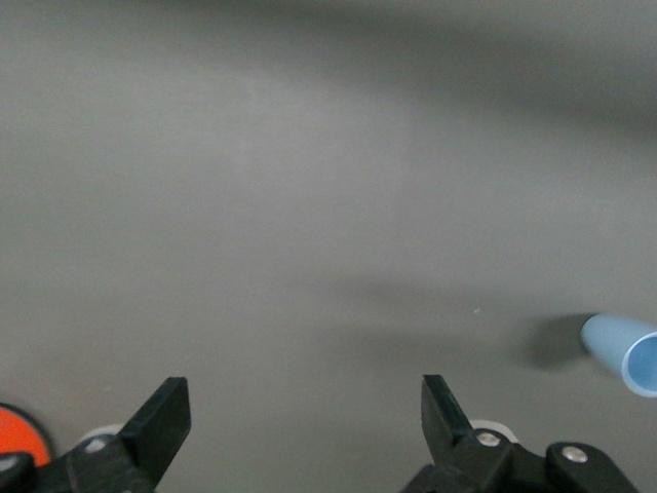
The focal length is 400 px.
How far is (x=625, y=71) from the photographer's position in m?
0.51

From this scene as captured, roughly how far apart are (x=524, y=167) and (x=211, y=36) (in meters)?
0.44

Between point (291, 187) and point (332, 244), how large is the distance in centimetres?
9.5

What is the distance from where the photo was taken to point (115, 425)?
0.59 m

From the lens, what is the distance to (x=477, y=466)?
9.3 cm

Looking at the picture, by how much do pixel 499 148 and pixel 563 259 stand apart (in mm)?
178

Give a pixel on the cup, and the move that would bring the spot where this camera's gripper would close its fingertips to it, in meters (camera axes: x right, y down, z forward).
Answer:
(625, 352), offset (0.359, 0.059, 0.303)

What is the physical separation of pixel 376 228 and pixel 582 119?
11.97 inches

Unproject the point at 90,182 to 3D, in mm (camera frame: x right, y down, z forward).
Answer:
(-328, -93, 538)

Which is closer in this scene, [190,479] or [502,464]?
[502,464]

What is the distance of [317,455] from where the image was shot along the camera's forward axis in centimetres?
59.6

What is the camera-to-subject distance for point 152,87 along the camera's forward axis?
1.696ft

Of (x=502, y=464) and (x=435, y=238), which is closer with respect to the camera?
(x=502, y=464)

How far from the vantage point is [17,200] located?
54.3 centimetres

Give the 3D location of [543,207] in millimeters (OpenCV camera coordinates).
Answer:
(287, -58, 535)

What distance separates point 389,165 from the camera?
20.83 inches

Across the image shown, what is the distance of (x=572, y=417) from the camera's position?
1.909ft

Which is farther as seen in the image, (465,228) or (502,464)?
(465,228)
